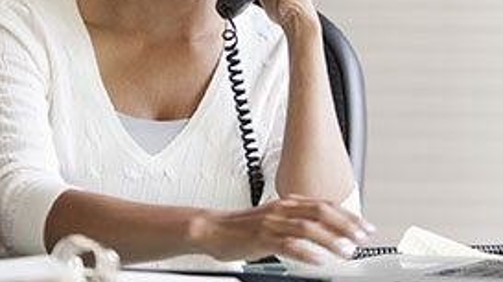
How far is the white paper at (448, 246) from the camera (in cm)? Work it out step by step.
Edge pixels: (396, 246), (493, 254)
Real size ~ 14.7 cm
Apparent size = sqrt((493 - 396)**2 + (254 - 246)**2) = 97 px
Focal length ~ 1080 px
Distance = focal length * real size / apparent size = 1080 * 14.7 / 97 = 163.7 cm
